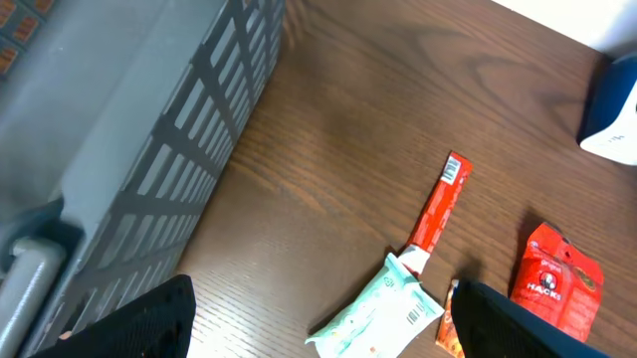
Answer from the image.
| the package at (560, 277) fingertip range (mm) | 358 |
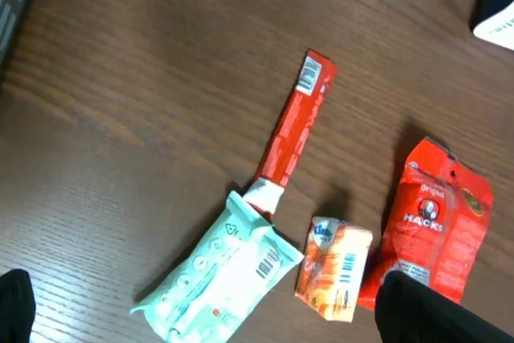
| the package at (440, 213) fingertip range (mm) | 313 |
